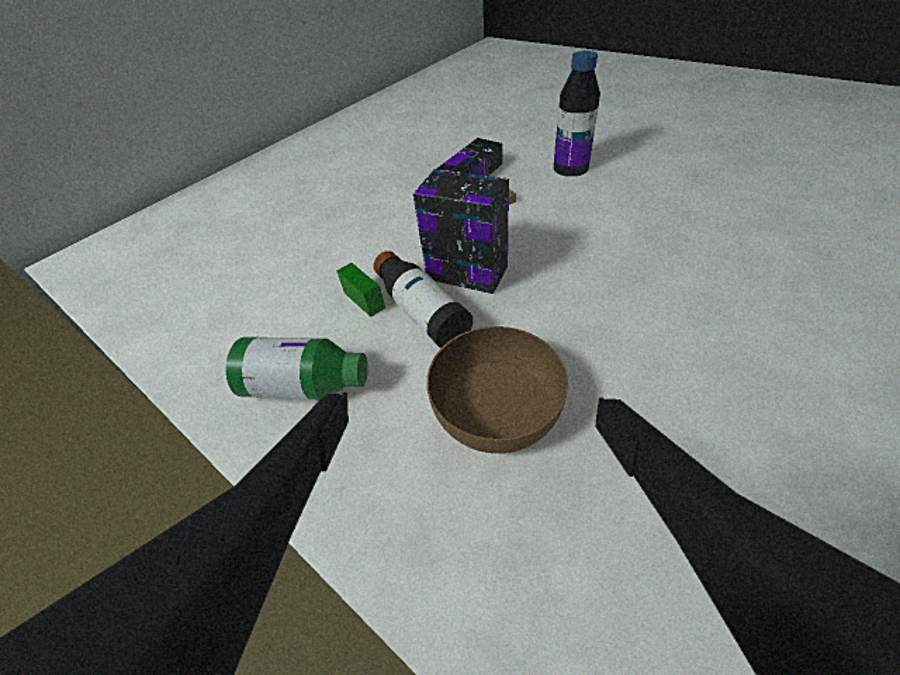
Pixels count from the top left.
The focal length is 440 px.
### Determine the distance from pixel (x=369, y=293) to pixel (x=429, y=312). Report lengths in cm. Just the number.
7.7

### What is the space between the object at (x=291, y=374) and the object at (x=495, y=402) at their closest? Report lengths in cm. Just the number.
6.1

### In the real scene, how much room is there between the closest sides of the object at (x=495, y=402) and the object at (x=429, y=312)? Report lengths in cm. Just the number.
2.1

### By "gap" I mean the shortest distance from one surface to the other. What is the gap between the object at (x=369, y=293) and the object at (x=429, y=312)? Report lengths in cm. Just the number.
0.6

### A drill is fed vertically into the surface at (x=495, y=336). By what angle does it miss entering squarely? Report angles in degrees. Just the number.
85

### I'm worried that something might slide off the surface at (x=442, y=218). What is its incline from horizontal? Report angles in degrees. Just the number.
90

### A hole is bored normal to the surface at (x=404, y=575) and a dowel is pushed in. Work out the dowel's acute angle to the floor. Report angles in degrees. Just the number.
90

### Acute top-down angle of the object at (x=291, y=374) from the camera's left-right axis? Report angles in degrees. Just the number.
6

